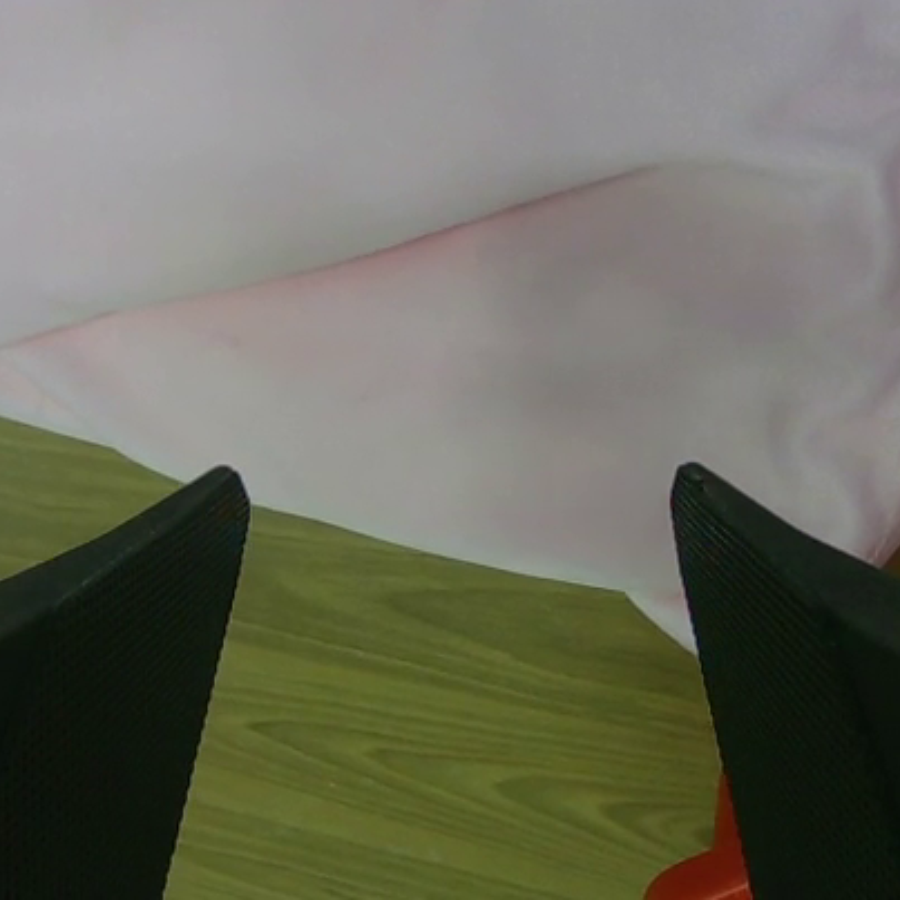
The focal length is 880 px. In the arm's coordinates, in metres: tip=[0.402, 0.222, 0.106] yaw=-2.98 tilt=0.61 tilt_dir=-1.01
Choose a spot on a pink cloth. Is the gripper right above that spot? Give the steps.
Pink cloth: at (454, 184)
Going straight down, the gripper lands at: (554, 339)
Offset right in the picture ≈ -0.026 m
Offset up in the picture ≈ 0.040 m
Picture right, in the arm's axes = (cos(yaw), sin(yaw)) = (cos(-2.98), sin(-2.98)) = (-0.987, -0.161)
Picture up, in the arm's axes = (-sin(yaw), cos(yaw)) = (0.161, -0.987)
Move = offset right × picture right + offset up × picture up = -0.026 × (-0.987, -0.161) + 0.040 × (0.161, -0.987) = (0.032, -0.035) m
New position = tip + move = (0.402, 0.222) + (0.032, -0.035) = (0.434, 0.187) m
Distance to move = √(0.032² + (-0.035)²) = 0.047 m
Lined up (within 0.02 m)? 0.047 ≥ 0.02, so no
